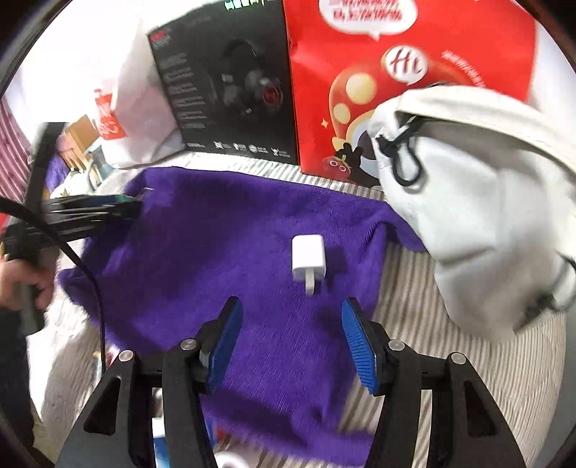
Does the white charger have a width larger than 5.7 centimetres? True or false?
False.
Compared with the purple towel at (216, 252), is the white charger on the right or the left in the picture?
right
